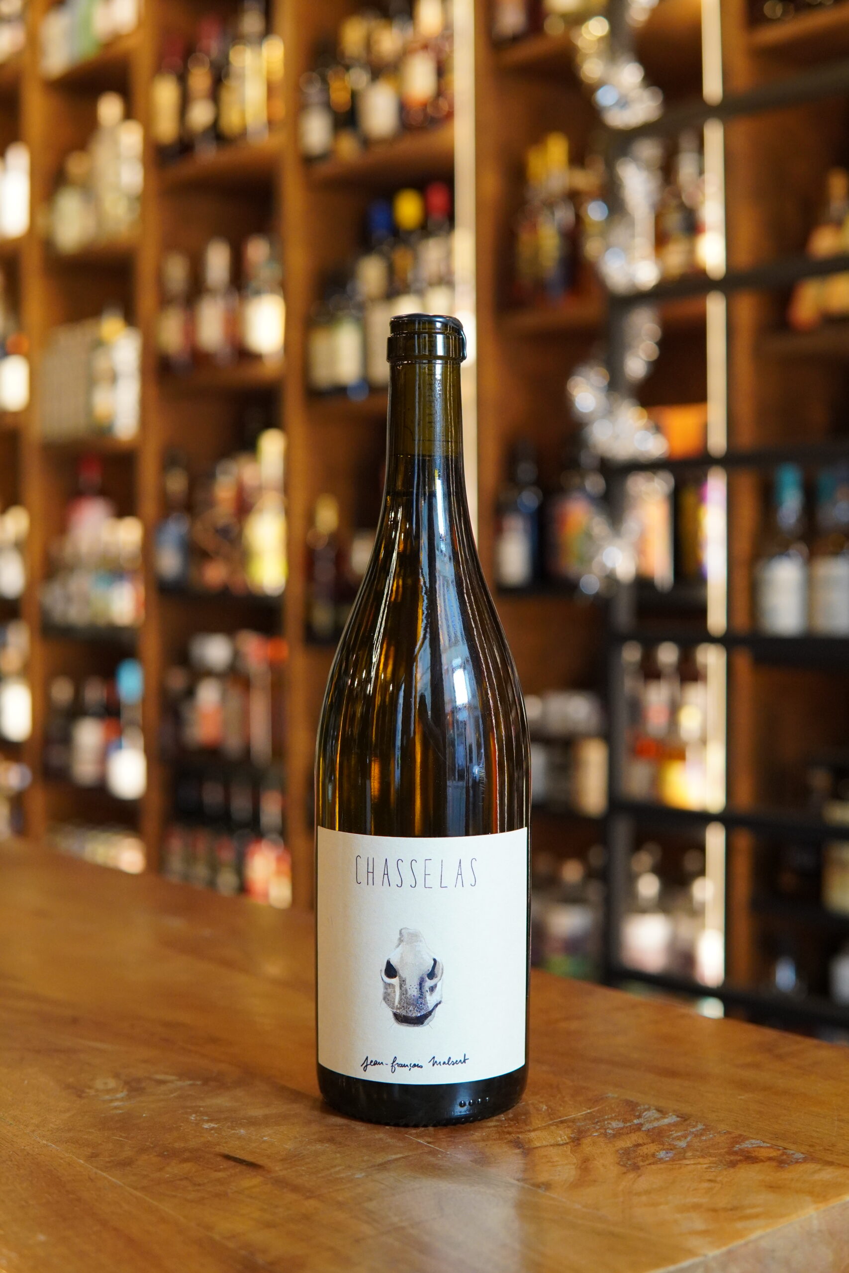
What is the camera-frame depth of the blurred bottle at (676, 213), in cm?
246.8
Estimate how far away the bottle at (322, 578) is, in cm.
316.3
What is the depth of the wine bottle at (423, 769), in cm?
61.2
